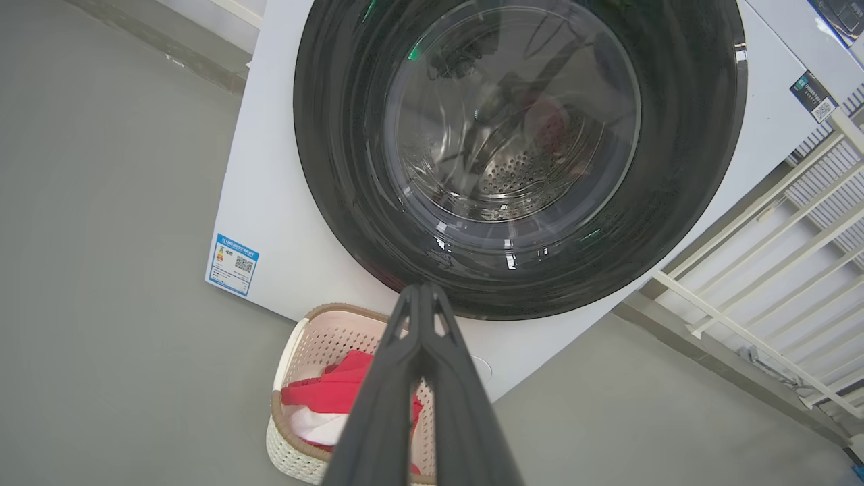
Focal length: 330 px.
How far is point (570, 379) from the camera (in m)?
0.821
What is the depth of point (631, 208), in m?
0.363
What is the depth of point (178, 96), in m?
0.771
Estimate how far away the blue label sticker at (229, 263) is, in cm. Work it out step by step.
True span ≈ 6.6 cm
Edges: (212, 258), (254, 271)
Span in pixels = √((254 − 212)² + (271 − 258)²) = 44 px
Depth = focal length × true span / span in pixels = 330 × 6.6 / 44 = 49.5 cm
